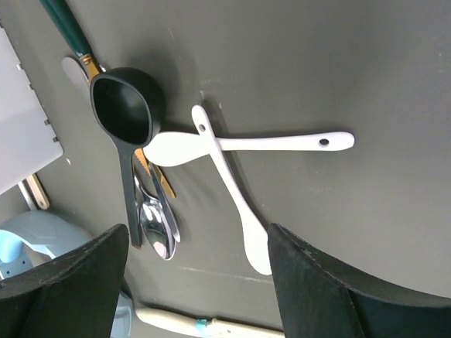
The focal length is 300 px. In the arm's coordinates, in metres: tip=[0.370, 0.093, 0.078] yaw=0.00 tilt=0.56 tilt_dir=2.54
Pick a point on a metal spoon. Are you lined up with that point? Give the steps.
Metal spoon: pixel (154, 223)
Where the gripper would land: (243, 173)
Offset right in the picture ≈ -0.068 m
Offset up in the picture ≈ -0.060 m
Picture right, in the arm's axes = (cos(yaw), sin(yaw)) = (cos(0.00), sin(0.00)) = (1.000, 0.000)
Picture up, in the arm's axes = (-sin(yaw), cos(yaw)) = (0.000, 1.000)
Move = offset right * picture right + offset up * picture up = -0.068 * (1.000, 0.000) + (-0.060) * (0.000, 1.000) = (-0.068, -0.060) m
Target = tip + move = (0.370, 0.093) + (-0.068, -0.060) = (0.302, 0.033) m
Length of the move = sqrt((-0.068)^2 + (-0.060)^2) = 0.091 m
Lined up (within 0.02 m)? 0.091 >= 0.02, so no
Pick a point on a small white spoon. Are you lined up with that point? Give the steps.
Small white spoon: pixel (254, 231)
Where the gripper would land: (243, 173)
Offset right in the picture ≈ 0.013 m
Offset up in the picture ≈ -0.041 m
Picture right, in the arm's axes = (cos(yaw), sin(yaw)) = (cos(0.00), sin(0.00)) = (1.000, 0.000)
Picture up, in the arm's axes = (-sin(yaw), cos(yaw)) = (0.000, 1.000)
Move = offset right * picture right + offset up * picture up = 0.013 * (1.000, 0.000) + (-0.041) * (0.000, 1.000) = (0.013, -0.041) m
Target = tip + move = (0.370, 0.093) + (0.013, -0.041) = (0.383, 0.052) m
Length of the move = sqrt(0.013^2 + (-0.041)^2) = 0.043 m
Lined up (within 0.02 m)? 0.043 >= 0.02, so no
